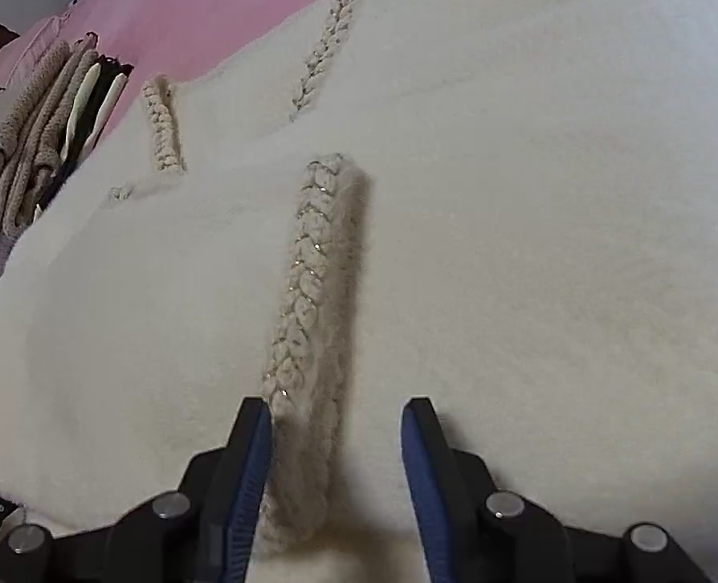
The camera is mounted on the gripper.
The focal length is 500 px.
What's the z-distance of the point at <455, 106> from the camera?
0.160 metres

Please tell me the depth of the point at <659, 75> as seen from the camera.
0.116 metres

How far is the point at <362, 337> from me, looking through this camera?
0.141 metres

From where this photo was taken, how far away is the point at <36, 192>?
0.398 metres

